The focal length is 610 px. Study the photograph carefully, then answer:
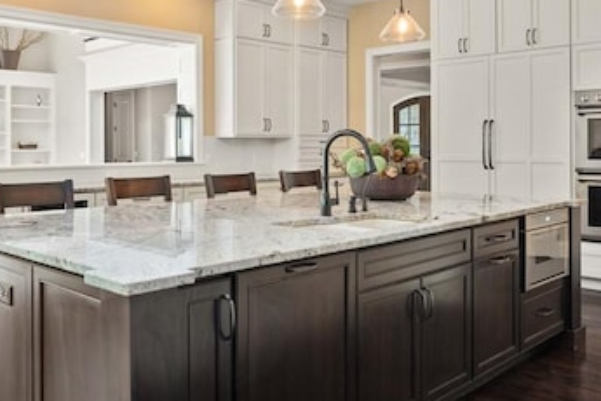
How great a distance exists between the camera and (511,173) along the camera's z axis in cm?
544

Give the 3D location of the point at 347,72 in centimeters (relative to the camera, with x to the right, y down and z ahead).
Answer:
(55, -151, 716)

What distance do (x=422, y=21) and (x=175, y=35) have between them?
2.58 meters

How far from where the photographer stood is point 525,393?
294 centimetres

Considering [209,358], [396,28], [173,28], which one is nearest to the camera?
[209,358]

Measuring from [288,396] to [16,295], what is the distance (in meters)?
0.93

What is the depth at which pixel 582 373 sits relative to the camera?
126 inches

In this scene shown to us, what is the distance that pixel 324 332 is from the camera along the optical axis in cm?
206

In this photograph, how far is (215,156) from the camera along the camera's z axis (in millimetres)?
6293

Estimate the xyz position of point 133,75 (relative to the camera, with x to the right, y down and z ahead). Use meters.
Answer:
(-2.54, -1.90, 9.14)

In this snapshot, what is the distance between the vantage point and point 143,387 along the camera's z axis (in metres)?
1.55

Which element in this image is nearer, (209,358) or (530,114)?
(209,358)

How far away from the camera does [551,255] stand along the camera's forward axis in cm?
337

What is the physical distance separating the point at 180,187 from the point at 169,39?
1.46 meters

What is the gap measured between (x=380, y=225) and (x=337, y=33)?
16.5 feet

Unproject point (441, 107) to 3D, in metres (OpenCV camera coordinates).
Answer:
(1.33, -0.89, 5.82)

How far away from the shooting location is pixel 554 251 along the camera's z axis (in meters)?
3.41

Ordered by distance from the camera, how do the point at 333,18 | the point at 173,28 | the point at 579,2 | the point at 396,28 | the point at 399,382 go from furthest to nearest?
the point at 333,18, the point at 173,28, the point at 579,2, the point at 396,28, the point at 399,382

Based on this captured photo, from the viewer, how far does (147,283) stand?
1.46 metres

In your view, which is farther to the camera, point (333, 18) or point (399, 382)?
point (333, 18)

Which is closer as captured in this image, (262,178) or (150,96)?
(262,178)

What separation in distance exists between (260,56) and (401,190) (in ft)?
11.4

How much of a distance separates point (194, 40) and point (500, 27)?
2.87 meters
